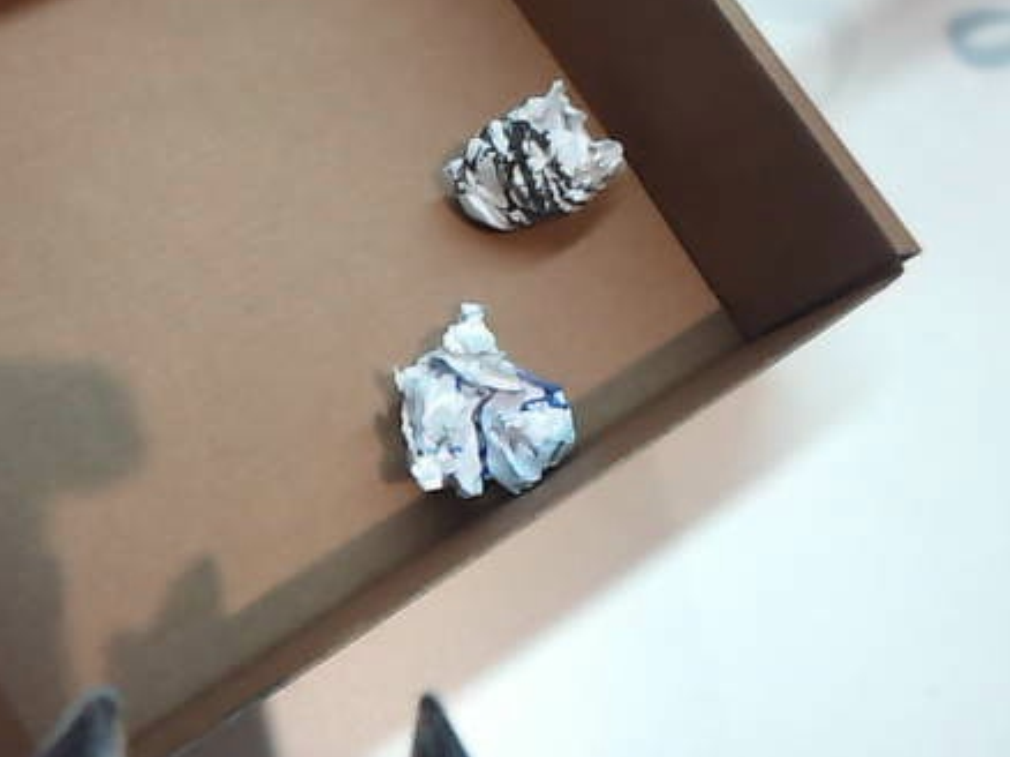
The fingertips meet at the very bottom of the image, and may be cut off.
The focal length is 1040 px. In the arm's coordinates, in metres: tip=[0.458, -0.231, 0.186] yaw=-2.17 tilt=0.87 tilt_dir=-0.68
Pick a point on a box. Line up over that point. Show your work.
Box: at (51, 88)
Where the gripper would land: (252, 723)
Error right in the image ≈ -0.060 m
Error up in the image ≈ 0.146 m
Image right, in the arm's axes = (cos(yaw), sin(yaw)) = (cos(-2.17), sin(-2.17)) = (-0.564, -0.826)
Image up, in the arm's axes = (-sin(yaw), cos(yaw)) = (0.826, -0.564)
Move = error right * image right + error up * image up = -0.060 * (-0.564, -0.826) + 0.146 * (0.826, -0.564) = (0.154, -0.033) m
New position = tip + move = (0.458, -0.231) + (0.154, -0.033) = (0.612, -0.264) m
Length of the move = sqrt(0.154^2 + (-0.033)^2) = 0.157 m
Lined up already (within 0.02 m)? 0.157 >= 0.02, so no
